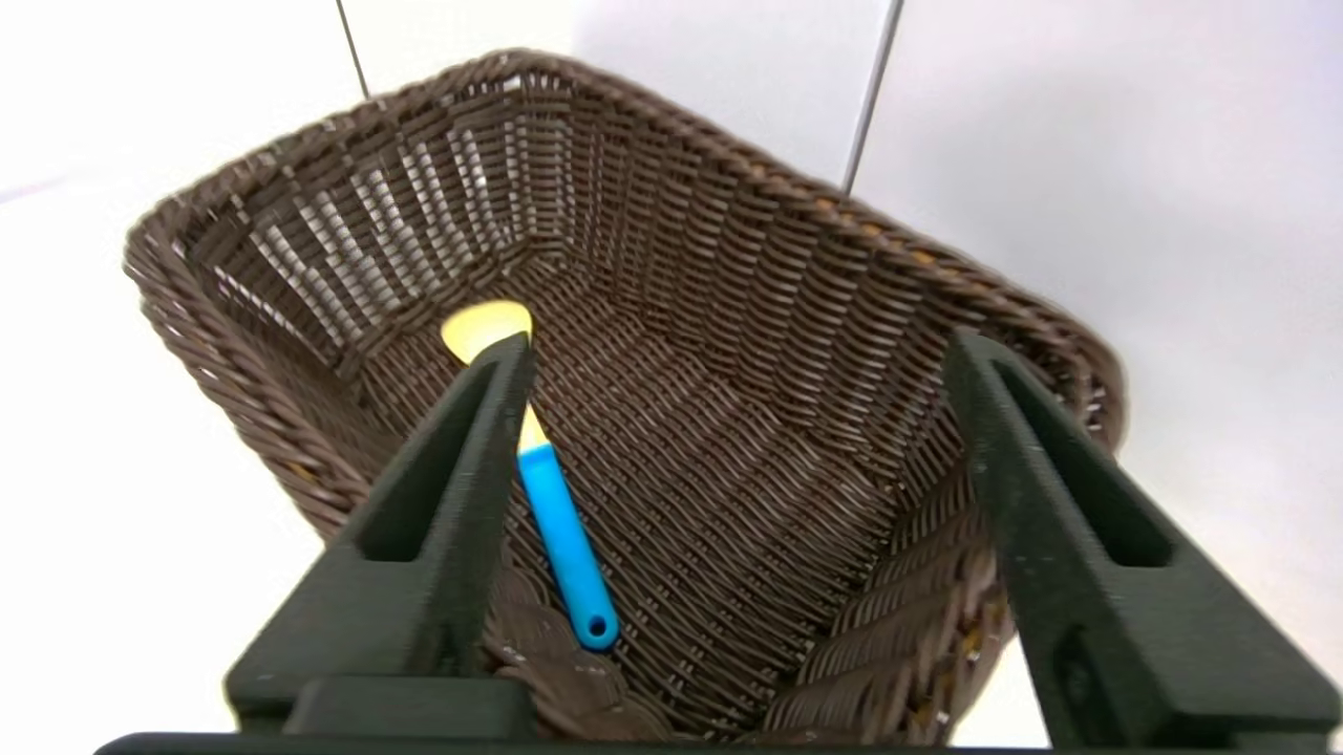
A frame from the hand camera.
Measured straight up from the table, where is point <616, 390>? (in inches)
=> about 0.7 inches
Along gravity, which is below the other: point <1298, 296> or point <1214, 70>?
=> point <1298, 296>
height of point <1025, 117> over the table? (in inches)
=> about 6.3 inches
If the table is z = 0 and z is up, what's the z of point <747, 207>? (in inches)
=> about 3.9 inches
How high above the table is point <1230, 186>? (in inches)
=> about 6.5 inches
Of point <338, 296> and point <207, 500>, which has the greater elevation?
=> point <338, 296>
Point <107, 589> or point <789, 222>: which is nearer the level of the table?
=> point <107, 589>
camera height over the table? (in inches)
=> about 9.9 inches
